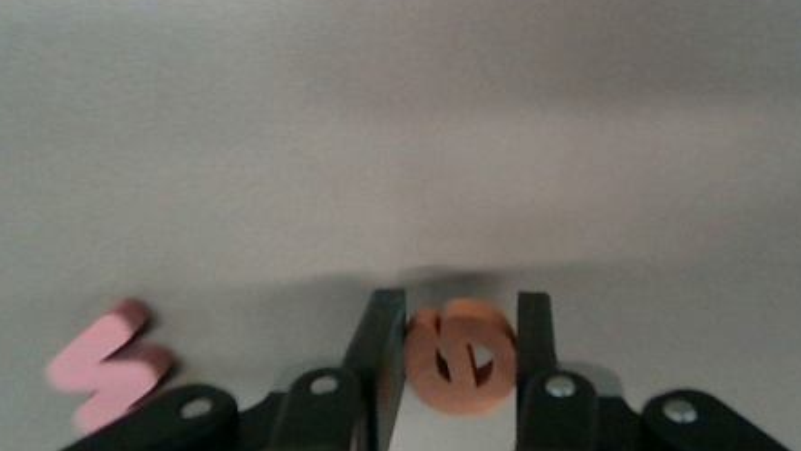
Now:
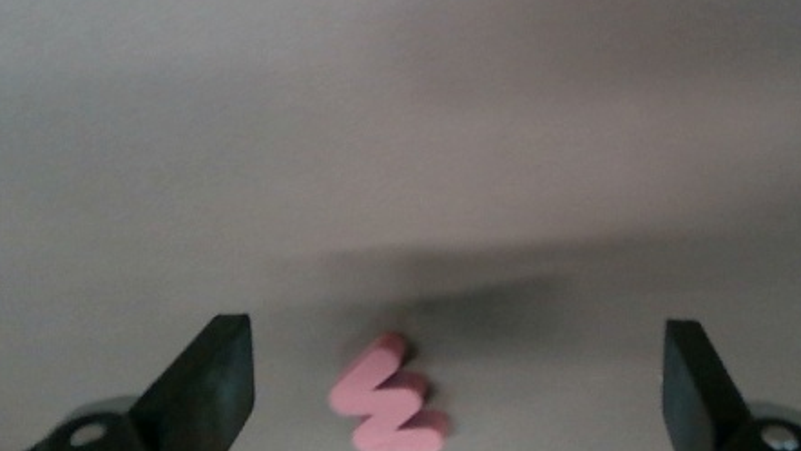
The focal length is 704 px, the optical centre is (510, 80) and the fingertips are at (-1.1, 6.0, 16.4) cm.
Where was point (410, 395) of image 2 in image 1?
[146, 372]
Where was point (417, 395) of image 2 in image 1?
[154, 373]
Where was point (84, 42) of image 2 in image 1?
out of view
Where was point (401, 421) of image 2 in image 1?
[131, 401]
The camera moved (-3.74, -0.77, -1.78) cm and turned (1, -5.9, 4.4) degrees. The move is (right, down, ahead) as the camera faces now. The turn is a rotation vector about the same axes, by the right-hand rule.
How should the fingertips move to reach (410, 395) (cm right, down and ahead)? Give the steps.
Match in image 1: (146, 372)
Lens distortion: small
With the camera's turn undone = (146, 372) rotated by (-1, 5.9, -4.4) degrees = (254, 397)
Shift in x = 254 − 410 = -156 px
Pixels from centre = 254 − 510 = -256 px
Depth = (focal length × move right − pixels from centre × move ahead) ÷ shift = (704 × (-3.74) − (-256) × (-1.78)) ÷ (-156) = (-2632.96 − 455.68) ÷ (-156) = -3088.64 ÷ (-156) = 19.8 cm
Right of the camera = (x − centre x) × depth ÷ focal length = (410 − 510) × 19.8 ÷ 704 = -2.8 cm
Down from the camera = (y − centre y) × depth ÷ focal length = (395 − 80) × 19.8 ÷ 704 = 8.9 cm
Offset = (right, down, depth) − fingertips = (-2.8, 8.9, 19.8) − (-1.1, 6.0, 16.4) = (-1.7, 2.9, 3.4) cm
Between the fingers? no
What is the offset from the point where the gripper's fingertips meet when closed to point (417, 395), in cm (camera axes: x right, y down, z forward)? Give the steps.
Match in image 1: (154, 373)
Lens distortion: small
With the camera's turn undone = (154, 373) rotated by (-1, 5.9, -4.4) degrees = (261, 397)
Shift in x = 261 − 417 = -156 px
Pixels from centre = 261 − 510 = -249 px
Depth = (focal length × move right − pixels from centre × move ahead) ÷ shift = (704 × (-3.74) − (-249) × (-1.78)) ÷ (-156) = (-2632.96 − 443.22) ÷ (-156) = -3076.18 ÷ (-156) = 19.7 cm
Right of the camera = (x − centre x) × depth ÷ focal length = (417 − 510) × 19.7 ÷ 704 = -2.6 cm
Down from the camera = (y − centre y) × depth ÷ focal length = (395 − 80) × 19.7 ÷ 704 = 8.8 cm
Offset = (right, down, depth) − fingertips = (-2.6, 8.8, 19.7) − (-1.1, 6.0, 16.4) = (-1.5, 2.8, 3.3) cm
Between the fingers? no
